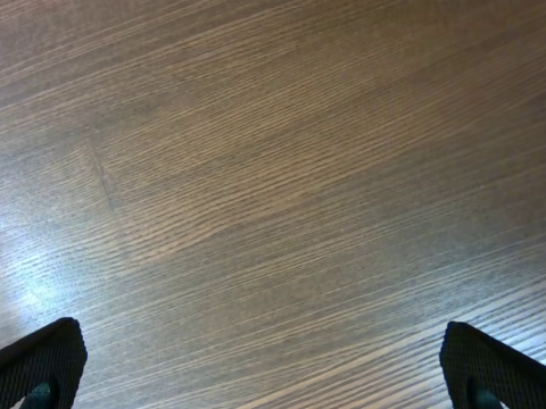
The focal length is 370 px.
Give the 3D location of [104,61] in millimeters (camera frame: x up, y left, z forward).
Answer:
(105, 124, 266)

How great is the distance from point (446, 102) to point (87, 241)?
0.278 metres

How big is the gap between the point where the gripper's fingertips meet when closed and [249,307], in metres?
0.171

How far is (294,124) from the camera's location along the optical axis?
0.266 metres

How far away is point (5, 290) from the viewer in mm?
260

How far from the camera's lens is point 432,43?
27.0cm

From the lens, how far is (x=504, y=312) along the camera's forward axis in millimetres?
263

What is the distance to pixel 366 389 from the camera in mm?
260

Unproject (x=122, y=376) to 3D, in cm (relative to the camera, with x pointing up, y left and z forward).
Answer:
(-12.3, 10.7, 25.9)

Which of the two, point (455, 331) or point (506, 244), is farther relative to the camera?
point (506, 244)

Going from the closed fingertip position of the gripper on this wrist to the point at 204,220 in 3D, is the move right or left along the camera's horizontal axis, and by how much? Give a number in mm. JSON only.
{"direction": "left", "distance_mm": 47}

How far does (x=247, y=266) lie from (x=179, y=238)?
53 mm

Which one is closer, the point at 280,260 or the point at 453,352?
the point at 453,352

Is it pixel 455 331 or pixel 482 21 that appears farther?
pixel 482 21

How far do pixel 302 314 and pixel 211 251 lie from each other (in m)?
0.078

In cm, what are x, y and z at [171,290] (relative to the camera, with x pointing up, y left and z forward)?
(-6.1, 7.3, 26.1)

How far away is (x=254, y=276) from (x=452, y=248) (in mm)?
142

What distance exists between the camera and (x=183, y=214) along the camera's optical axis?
26.3 centimetres

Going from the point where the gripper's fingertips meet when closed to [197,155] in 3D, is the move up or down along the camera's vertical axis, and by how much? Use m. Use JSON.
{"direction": "up", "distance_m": 0.070}

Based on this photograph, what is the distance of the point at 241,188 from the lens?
0.264m

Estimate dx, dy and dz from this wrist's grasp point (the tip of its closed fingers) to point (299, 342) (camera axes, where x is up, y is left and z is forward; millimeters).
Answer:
(-63, -21, 166)

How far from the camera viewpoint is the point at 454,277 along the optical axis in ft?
0.865

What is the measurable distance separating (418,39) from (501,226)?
14.8cm

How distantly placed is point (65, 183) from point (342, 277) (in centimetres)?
21.1

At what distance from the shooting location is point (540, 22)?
271 mm
